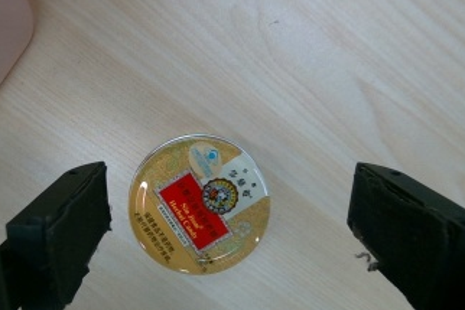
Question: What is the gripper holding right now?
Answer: Nothing, its jaws are open.

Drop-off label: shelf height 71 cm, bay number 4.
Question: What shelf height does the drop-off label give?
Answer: The label gives a shelf height of 71 cm.

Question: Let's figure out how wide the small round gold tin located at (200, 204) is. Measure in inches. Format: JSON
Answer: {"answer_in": 2.6}

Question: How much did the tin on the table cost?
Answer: The photo doesn't show a price, so I can't tell what it cost.

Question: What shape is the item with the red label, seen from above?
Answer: It is round, like a circle.

